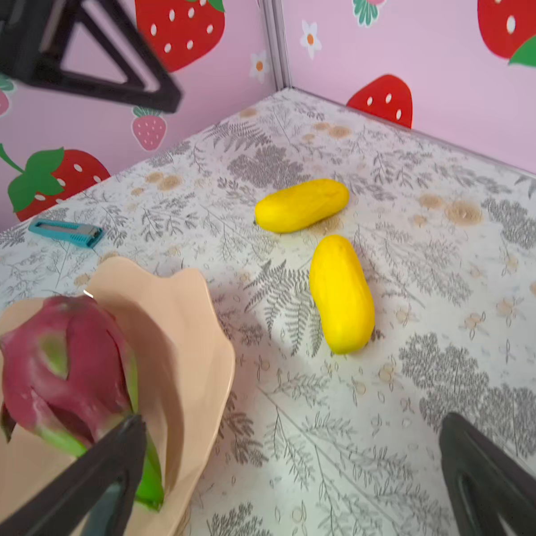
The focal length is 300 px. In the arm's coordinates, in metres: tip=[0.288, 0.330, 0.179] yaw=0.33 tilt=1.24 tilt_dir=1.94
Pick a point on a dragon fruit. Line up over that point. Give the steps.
Dragon fruit: pixel (70, 367)
Where the gripper would land: (319, 508)
Offset right in the picture: about -0.168 m
Offset up in the picture: about 0.069 m
Picture right, in the arm's axes = (cos(yaw), sin(yaw)) = (cos(0.33), sin(0.33)) = (0.946, 0.324)
Picture up, in the arm's axes = (-sin(yaw), cos(yaw)) = (-0.324, 0.946)
Move = offset right * picture right + offset up * picture up = -0.168 * (0.946, 0.324) + 0.069 * (-0.324, 0.946) = (-0.181, 0.011) m
Target = tip + move = (0.288, 0.330) + (-0.181, 0.011) = (0.107, 0.341) m
Distance to move = sqrt((-0.181)^2 + 0.011^2) = 0.181 m
Lined up already (within 0.02 m)? 0.181 >= 0.02, so no
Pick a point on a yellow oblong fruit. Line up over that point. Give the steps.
Yellow oblong fruit: pixel (341, 295)
Where the gripper would land: (319, 508)
Offset right in the picture: about 0.031 m
Offset up in the picture: about 0.134 m
Picture right, in the arm's axes = (cos(yaw), sin(yaw)) = (cos(0.33), sin(0.33)) = (0.946, 0.324)
Picture up, in the arm's axes = (-sin(yaw), cos(yaw)) = (-0.324, 0.946)
Move = offset right * picture right + offset up * picture up = 0.031 * (0.946, 0.324) + 0.134 * (-0.324, 0.946) = (-0.014, 0.137) m
Target = tip + move = (0.288, 0.330) + (-0.014, 0.137) = (0.274, 0.467) m
Distance to move = sqrt((-0.014)^2 + 0.137^2) = 0.138 m
Lined up already (within 0.02 m)? 0.138 >= 0.02, so no
